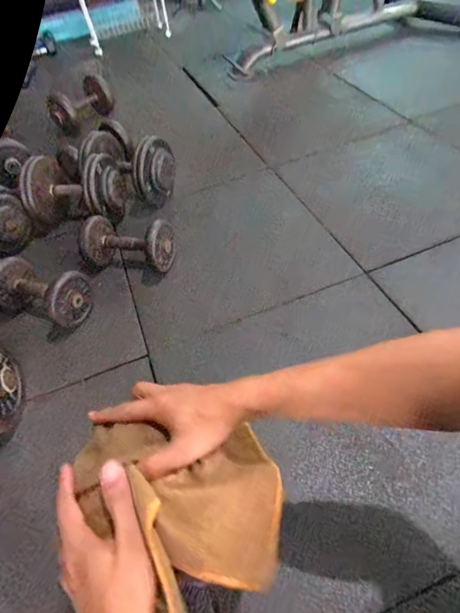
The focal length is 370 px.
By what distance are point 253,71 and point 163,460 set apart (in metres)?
1.476

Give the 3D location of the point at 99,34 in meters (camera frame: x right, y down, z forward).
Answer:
(-0.623, -1.301, 1.748)

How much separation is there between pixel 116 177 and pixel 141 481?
2.659 feet

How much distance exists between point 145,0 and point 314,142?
3.535ft

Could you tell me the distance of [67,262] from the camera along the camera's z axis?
864mm

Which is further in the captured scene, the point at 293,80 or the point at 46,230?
the point at 293,80

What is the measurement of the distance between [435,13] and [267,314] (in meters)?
1.417

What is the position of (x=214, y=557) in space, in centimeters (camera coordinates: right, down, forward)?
(-1.2, 20.3, 29.7)

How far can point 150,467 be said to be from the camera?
1.047ft

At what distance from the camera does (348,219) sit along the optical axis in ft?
3.690

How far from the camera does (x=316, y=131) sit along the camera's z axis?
1.513 metres

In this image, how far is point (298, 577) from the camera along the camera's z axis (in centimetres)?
48.9

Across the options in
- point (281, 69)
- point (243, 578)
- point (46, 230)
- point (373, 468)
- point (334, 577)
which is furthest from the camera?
point (281, 69)

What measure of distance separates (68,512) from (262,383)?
0.201 metres

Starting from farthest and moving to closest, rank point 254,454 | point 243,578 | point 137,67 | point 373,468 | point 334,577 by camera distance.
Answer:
point 137,67 → point 373,468 → point 334,577 → point 254,454 → point 243,578

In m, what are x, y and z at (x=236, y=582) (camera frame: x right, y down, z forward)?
(0.005, 0.222, 0.295)

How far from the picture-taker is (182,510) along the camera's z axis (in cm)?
30.4

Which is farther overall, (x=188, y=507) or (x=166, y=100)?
(x=166, y=100)

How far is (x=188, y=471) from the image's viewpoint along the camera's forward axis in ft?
1.084

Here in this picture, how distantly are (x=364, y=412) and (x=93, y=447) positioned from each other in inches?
10.37

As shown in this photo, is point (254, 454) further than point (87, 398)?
No

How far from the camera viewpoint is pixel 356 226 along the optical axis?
113.5cm

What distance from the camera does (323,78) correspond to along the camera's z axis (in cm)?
141.0
